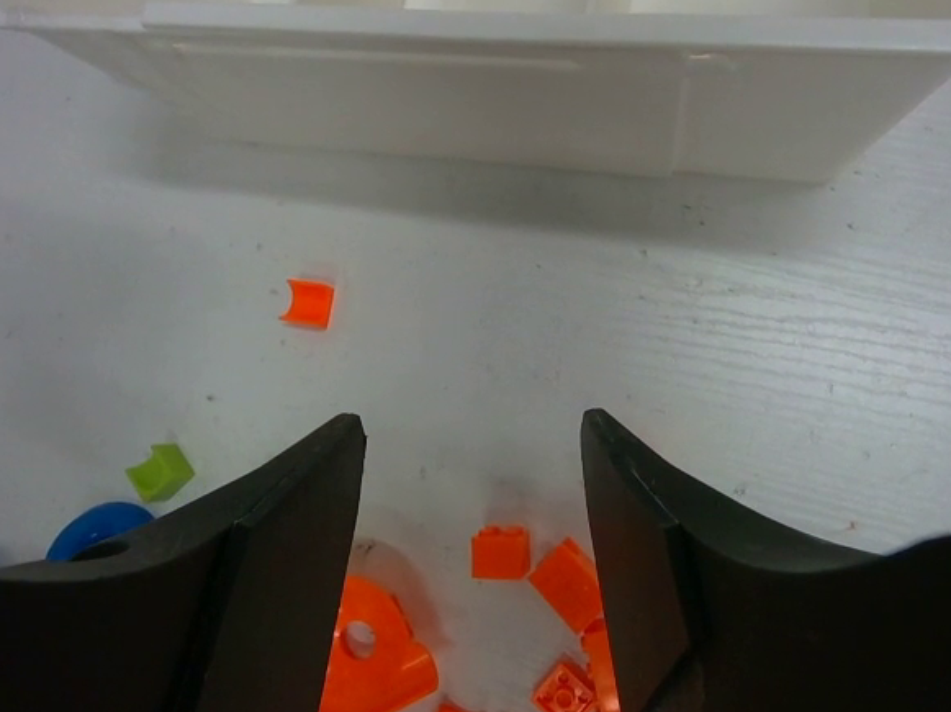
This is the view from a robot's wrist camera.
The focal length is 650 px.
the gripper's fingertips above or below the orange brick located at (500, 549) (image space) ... above
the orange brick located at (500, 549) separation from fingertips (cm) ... 7.1
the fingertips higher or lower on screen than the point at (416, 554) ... higher
